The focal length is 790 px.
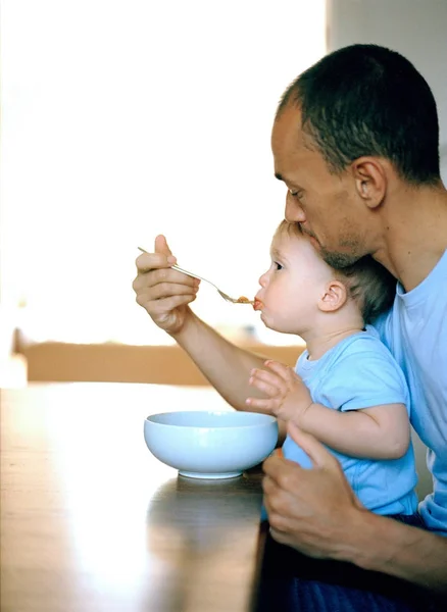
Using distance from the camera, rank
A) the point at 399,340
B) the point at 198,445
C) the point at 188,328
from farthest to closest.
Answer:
the point at 188,328 > the point at 399,340 > the point at 198,445

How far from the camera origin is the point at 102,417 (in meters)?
1.56

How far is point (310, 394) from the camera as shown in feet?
3.88

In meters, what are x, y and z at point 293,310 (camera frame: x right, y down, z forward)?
(0.12, 0.01, 1.34)

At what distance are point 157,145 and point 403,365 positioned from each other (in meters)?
3.05

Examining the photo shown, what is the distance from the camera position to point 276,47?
3.97m

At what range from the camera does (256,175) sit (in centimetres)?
402

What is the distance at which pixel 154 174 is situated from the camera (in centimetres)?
411

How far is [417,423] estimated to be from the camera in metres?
1.25

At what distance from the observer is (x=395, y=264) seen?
1210 mm

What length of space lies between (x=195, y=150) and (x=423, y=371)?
307cm

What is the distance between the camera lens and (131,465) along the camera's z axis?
3.90 feet

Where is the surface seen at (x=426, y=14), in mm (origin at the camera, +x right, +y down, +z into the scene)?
(687, -988, 2693)

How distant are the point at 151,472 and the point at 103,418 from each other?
0.42m

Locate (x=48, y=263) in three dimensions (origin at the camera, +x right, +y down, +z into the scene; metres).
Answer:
(-0.92, -0.22, 4.18)

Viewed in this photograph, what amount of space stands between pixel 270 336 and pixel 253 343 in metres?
0.10

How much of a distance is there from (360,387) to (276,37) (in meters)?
3.19

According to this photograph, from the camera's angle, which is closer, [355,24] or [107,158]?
[355,24]

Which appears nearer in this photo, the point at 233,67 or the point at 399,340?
the point at 399,340

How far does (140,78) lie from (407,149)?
3164 mm

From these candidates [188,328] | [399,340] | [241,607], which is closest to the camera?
[241,607]

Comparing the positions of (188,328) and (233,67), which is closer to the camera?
(188,328)

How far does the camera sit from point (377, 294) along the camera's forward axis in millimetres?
1321
